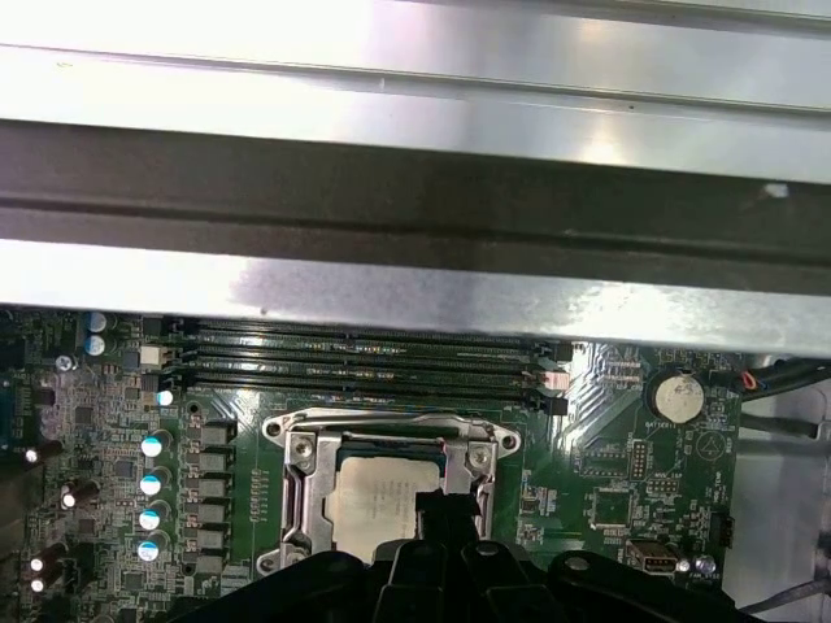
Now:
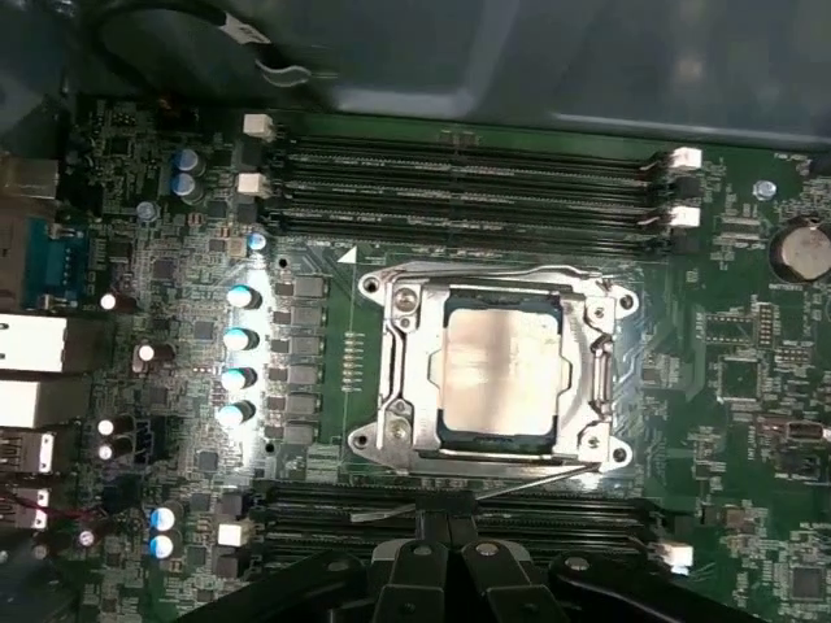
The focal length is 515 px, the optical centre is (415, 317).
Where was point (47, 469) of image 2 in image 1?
out of view
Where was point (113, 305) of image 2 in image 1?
[36, 458]
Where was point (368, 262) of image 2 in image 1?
[270, 408]
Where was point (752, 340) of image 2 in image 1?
[626, 473]
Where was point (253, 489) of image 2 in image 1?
[175, 605]
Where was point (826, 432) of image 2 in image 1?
[681, 564]
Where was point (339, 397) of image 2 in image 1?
[248, 526]
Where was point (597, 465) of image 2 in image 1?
hidden
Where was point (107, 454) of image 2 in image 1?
[39, 587]
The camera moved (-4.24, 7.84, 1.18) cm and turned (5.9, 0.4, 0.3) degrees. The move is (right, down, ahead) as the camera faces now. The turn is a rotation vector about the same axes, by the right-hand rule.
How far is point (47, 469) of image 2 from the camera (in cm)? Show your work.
In image 1: out of view, so can't triangulate
Depth: about 16.7 cm
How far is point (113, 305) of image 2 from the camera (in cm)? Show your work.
In image 1: (36, 458)
Lens distortion: small
Corrected for the turn = (36, 458) rotated by (-5.9, -0.4, -0.3) degrees = (18, 520)
Disparity in y = 520 - 305 = 215 px
Pixels from centre = 520 - 317 = 203 px
Depth = (focal length * move down - pixels from centre * move ahead) / disparity = (515 * 7.84 - 203 * 1.18) / 215 = (4037.6 - 239.54) / 215 = 3798.06 / 215 = 17.7 cm
